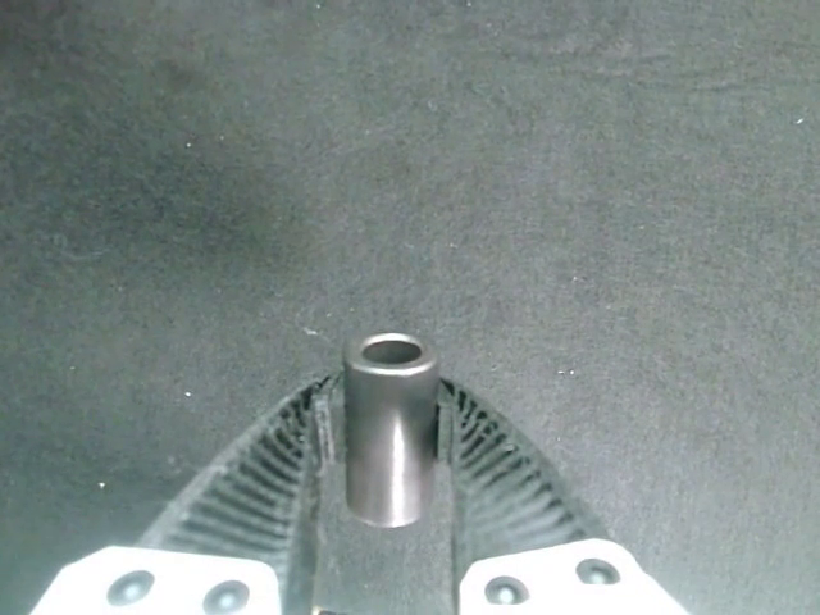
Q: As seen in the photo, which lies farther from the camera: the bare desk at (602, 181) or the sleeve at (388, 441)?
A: bare desk
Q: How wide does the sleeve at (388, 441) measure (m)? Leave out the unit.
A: 0.020
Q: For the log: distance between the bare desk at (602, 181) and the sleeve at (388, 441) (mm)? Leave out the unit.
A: 137
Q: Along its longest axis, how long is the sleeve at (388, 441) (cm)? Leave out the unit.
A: 4.3
